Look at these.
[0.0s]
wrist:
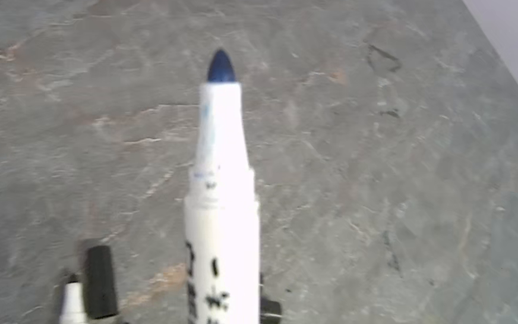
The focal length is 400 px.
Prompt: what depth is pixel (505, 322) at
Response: 35.7 centimetres

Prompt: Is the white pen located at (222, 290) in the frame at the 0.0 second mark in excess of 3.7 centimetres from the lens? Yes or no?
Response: Yes

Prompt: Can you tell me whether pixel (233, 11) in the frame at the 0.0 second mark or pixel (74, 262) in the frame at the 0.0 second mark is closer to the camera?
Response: Pixel (74, 262) in the frame at the 0.0 second mark

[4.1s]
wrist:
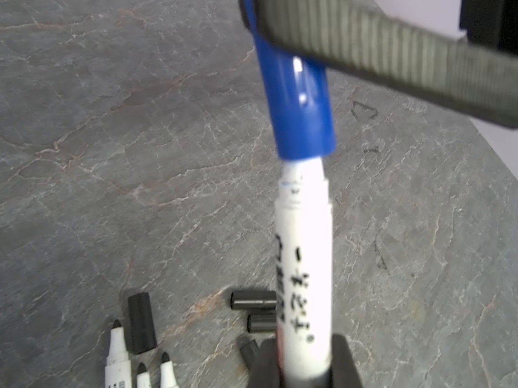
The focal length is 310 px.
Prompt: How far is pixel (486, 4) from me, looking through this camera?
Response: 7.1 centimetres

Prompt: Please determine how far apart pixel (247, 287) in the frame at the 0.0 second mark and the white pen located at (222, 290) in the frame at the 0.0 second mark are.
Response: 0.5 centimetres

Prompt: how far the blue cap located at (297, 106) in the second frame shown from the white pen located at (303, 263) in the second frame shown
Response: 3.1 centimetres

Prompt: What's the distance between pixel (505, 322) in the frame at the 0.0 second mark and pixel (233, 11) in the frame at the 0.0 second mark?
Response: 33.5 centimetres

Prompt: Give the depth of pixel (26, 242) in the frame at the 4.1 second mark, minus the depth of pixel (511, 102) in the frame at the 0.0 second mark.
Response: -30.2 centimetres

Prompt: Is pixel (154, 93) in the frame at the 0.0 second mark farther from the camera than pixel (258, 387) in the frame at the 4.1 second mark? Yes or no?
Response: Yes

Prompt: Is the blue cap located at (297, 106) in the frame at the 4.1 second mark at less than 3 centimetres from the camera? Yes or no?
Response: No

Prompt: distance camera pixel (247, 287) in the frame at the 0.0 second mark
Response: 7.1 centimetres

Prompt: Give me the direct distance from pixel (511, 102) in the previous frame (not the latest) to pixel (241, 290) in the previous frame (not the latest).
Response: 55.9 centimetres

